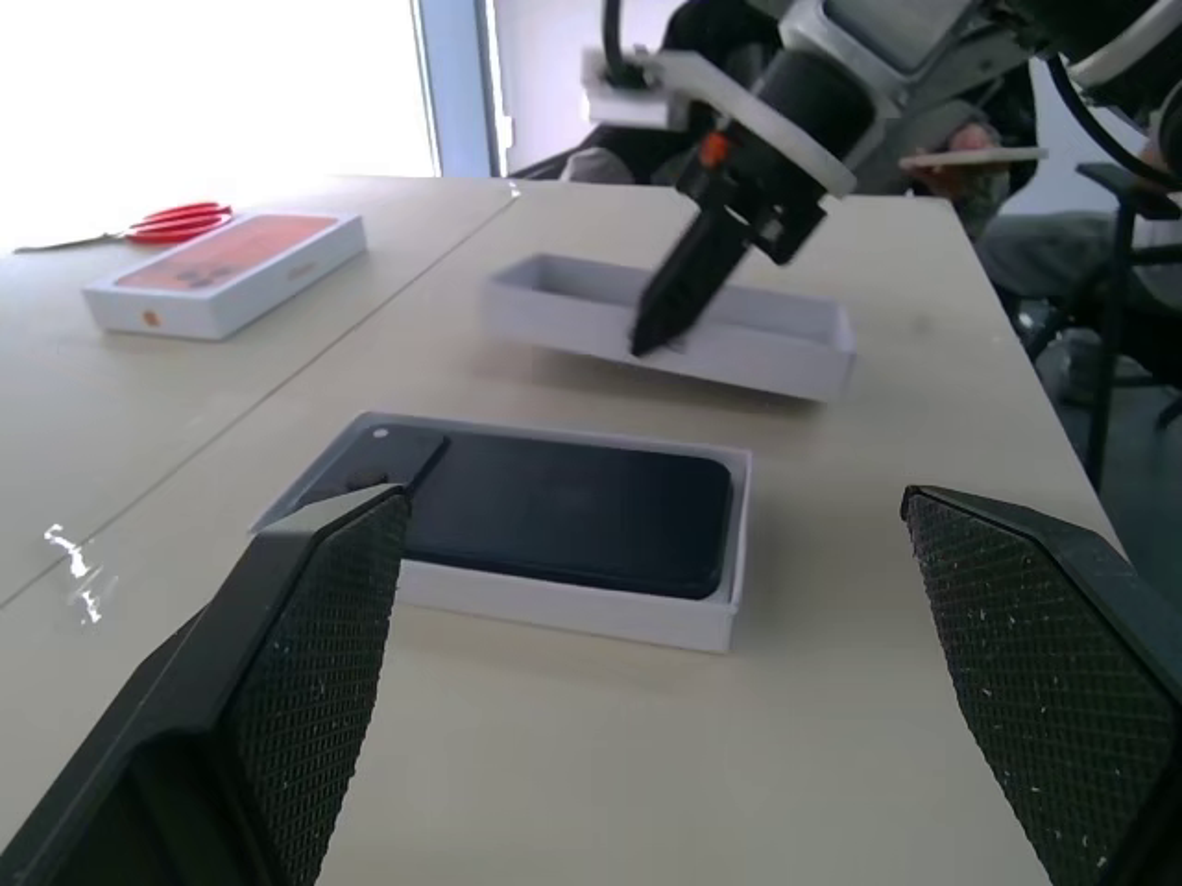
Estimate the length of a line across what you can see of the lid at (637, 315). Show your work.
Actual span ≈ 17.4 cm
Edge pixels: (486, 287), (853, 357)
Span in the image = √((853 - 486)² + (357 - 287)²) = 374 px
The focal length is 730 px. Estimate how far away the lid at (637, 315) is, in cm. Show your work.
Depth = focal length · actual span / span in the image = 730 · 17.4 / 374 = 34.0 cm
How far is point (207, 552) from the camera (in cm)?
27.8
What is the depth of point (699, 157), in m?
0.286
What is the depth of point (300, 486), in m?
0.280
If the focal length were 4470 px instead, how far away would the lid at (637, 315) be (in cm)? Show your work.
Depth = focal length · actual span / span in the image = 4470 · 17.4 / 374 = 208.0 cm
